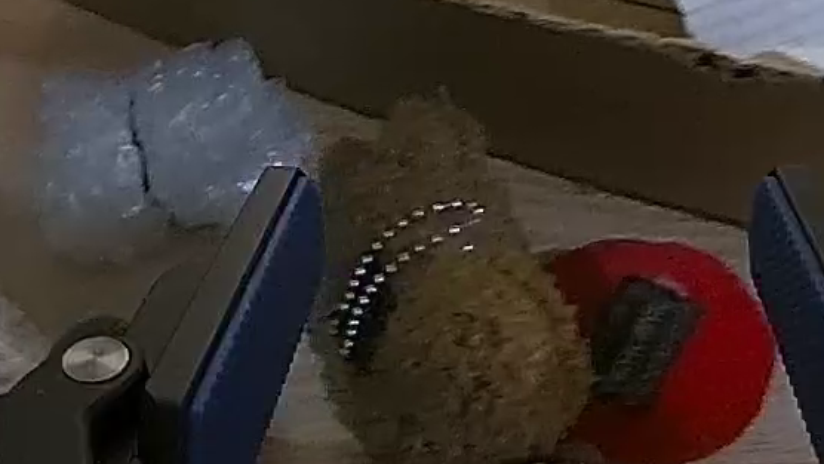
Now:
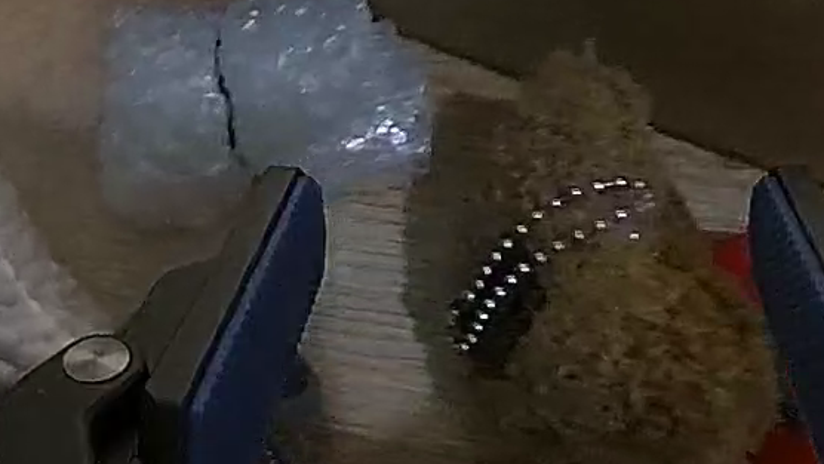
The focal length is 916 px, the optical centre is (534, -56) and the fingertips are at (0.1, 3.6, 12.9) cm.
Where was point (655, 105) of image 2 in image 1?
[491, 139]
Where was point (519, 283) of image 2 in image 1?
[376, 292]
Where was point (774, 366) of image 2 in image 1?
[582, 351]
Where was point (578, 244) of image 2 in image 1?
[419, 256]
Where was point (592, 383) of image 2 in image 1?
[429, 368]
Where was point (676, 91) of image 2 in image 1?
[508, 125]
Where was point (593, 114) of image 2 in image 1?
[434, 148]
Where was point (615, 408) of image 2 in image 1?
[450, 389]
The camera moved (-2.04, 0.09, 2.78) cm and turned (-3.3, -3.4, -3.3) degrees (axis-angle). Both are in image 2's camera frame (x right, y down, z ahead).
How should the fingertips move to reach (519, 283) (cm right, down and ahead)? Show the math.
Match in image 1: (376, 292)
Lens distortion: too large to triangulate
Estimated depth ~ 13.1 cm
Right of the camera ~ -0.2 cm
Down from the camera ~ 5.1 cm
Offset = (right, down, depth) - fingertips = (-0.2, 5.1, 13.1) - (0.1, 3.6, 12.9) = (-0.3, 1.5, 0.2) cm
Would closing now pinch that exact spot? maybe
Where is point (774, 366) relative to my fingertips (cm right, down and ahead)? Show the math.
Match in image 1: (582, 351)
Lens distortion: too large to triangulate
Estimated depth ~ 11.2 cm
Right of the camera ~ 3.3 cm
Down from the camera ~ 5.7 cm
Offset = (right, down, depth) - fingertips = (3.3, 5.7, 11.2) - (0.1, 3.6, 12.9) = (3.2, 2.1, -1.7) cm
Would closing now pinch that exact spot? maybe
